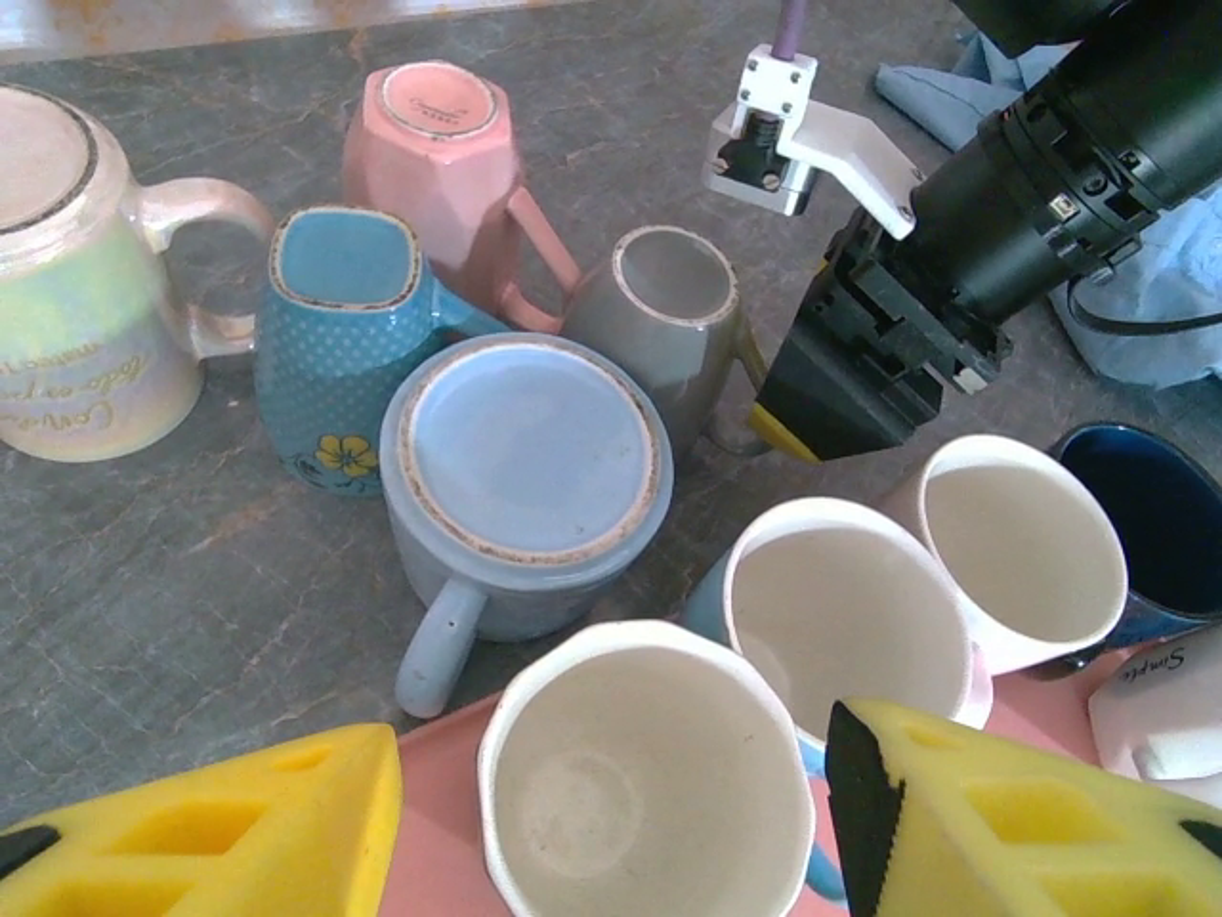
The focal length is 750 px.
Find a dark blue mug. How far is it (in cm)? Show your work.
Position in the image: (1159, 501)
Endpoints: (1127, 647), (1144, 430)
Apparent span = √((1144 − 1127)² + (647 − 430)²) = 218 px
Physical span ≈ 9.5 cm
Distance = focal length × physical span ÷ apparent span = 750 × 9.5 ÷ 218 = 32.7 cm
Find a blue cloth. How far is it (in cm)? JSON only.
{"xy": [1169, 281], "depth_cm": 45.1}
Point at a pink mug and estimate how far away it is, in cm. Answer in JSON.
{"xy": [430, 151], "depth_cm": 28.3}
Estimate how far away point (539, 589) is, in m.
0.236
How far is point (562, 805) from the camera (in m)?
0.276
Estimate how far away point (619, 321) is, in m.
0.289
